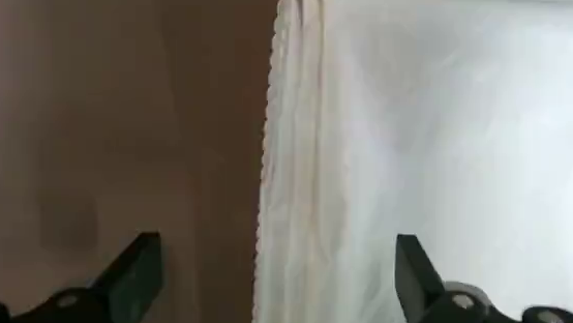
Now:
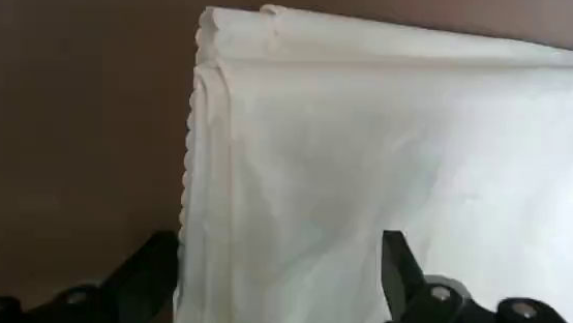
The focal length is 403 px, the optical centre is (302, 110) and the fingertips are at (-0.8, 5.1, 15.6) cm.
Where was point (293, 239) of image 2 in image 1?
[367, 153]
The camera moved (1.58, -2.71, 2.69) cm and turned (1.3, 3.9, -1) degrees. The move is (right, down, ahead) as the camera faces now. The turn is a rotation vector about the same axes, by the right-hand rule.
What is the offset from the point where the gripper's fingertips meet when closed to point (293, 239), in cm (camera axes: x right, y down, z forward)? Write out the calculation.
In image 1: (367, 153)
Lens distortion: small
Without the rotation = (367, 153) rotated by (-1.3, -3.9, 1) degrees = (338, 163)
Disparity in y = 163 - 239 = -76 px
Pixels from centre = 163 - 110 = 53 px
Depth = (focal length * move down - pixels from centre * move ahead) / disparity = (403 * (-2.71) - 53 * 2.69) / (-76) = (-1092.13 - 142.57) / (-76) = -1234.7 / (-76) = 16.2 cm
Right of the camera = (x - centre x) * depth / focal length = (293 - 302) * 16.2 / 403 = -0.4 cm
Down from the camera = (y - centre y) * depth / focal length = (239 - 110) * 16.2 / 403 = 5.2 cm
Offset = (right, down, depth) - fingertips = (-0.4, 5.2, 16.2) - (-0.8, 5.1, 15.6) = (0.4, 0.1, 0.6) cm
Would closing now pinch that exact spot? maybe
